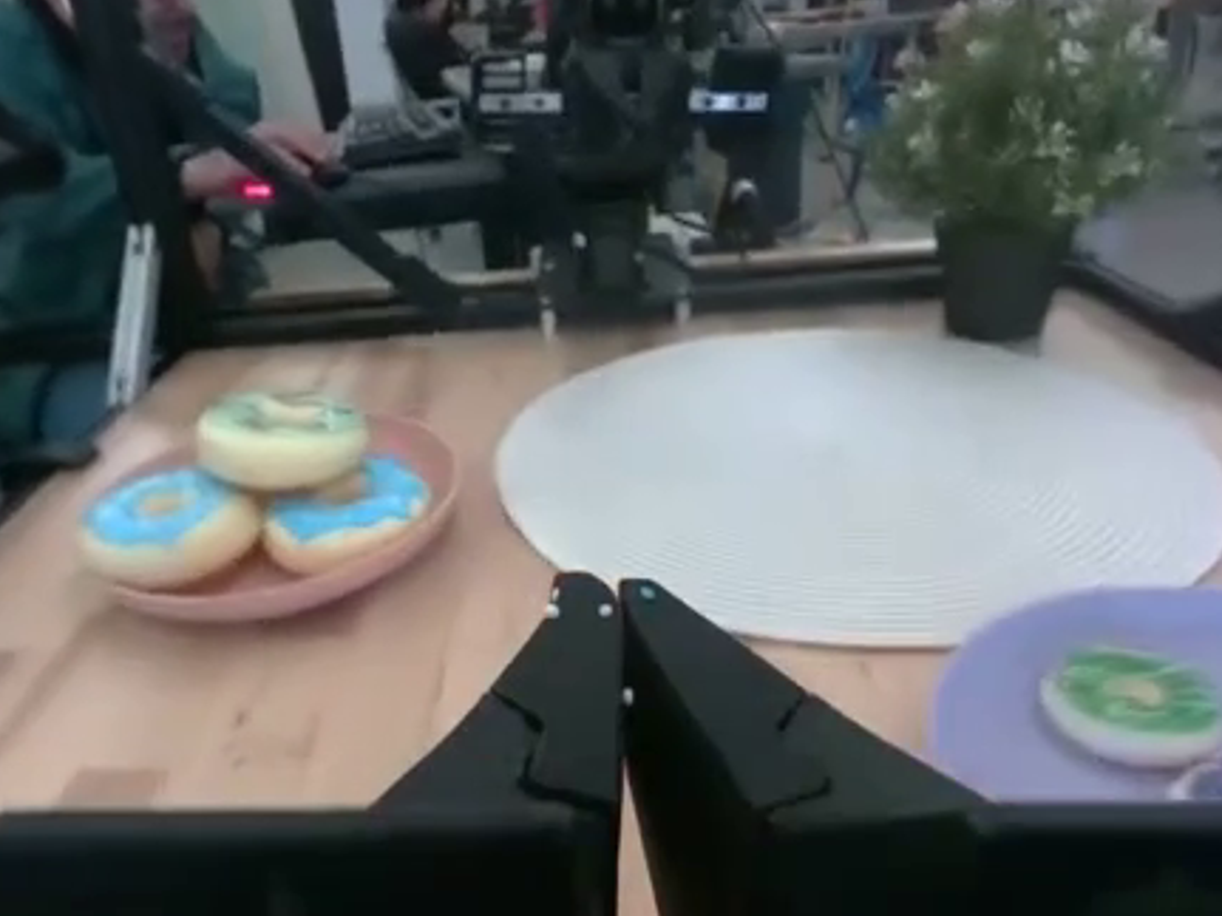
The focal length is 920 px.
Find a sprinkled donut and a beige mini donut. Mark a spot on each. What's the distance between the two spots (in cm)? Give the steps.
Sprinkled donut: pixel (168, 528), depth ≈ 40.7 cm
Beige mini donut: pixel (282, 443), depth ≈ 42.4 cm
Gap in the image plane ≈ 6.0 cm
Depth gap = 42.4 − 40.7 = 1.7 cm
Distance = √(gap in the image plane² + depth gap²) = √(6.0² + 1.7²) = 6.2 cm
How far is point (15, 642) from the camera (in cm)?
41.8
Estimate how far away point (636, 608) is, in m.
0.095
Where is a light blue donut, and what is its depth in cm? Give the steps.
Location: (313, 517)
Opposite edges: (270, 516), (425, 479)
Size in the image = √((425 − 270)² + (516 − 479)²) = 159 px
Physical size ≈ 7.5 cm
Distance from the camera = focal length × physical size ÷ size in the image = 920 × 7.5 ÷ 159 = 43.4 cm
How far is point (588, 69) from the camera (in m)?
0.531
